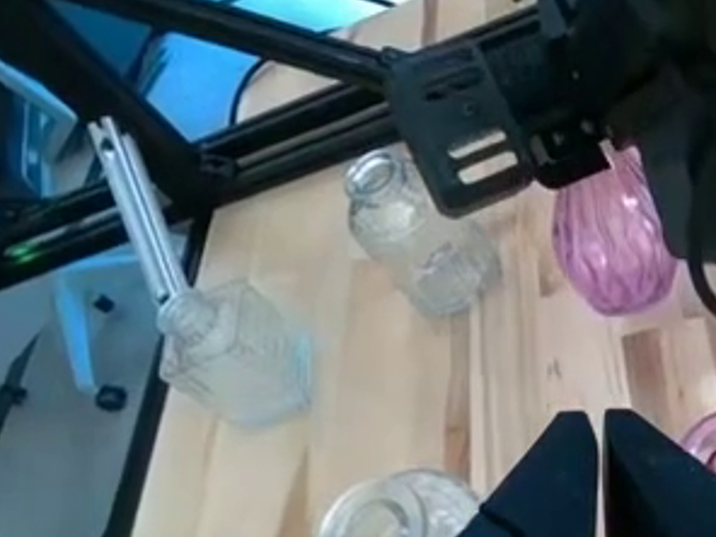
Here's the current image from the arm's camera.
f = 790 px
distance from camera to pixel (216, 315) (millimetres): 460
distance from camera to pixel (339, 131) (millimetres): 620
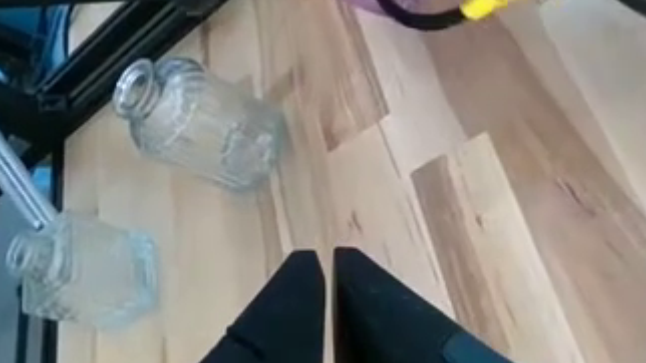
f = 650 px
distance from camera to pixel (416, 135) (millimetres): 342
distance from camera to pixel (470, 231) (millimetres): 306
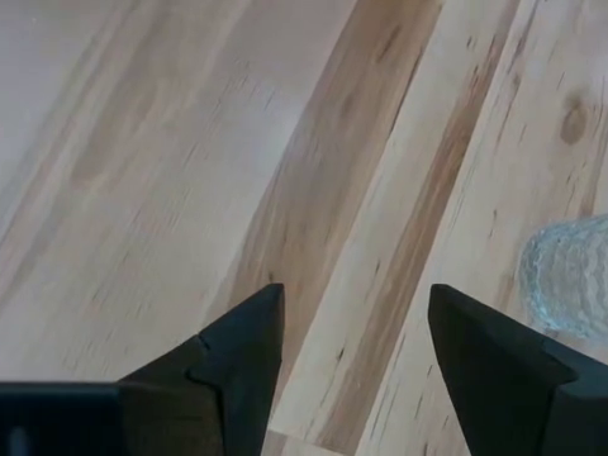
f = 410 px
distance from camera to pixel (346, 138) (millimetres): 196
distance from camera to pixel (537, 56) (millimetres): 238
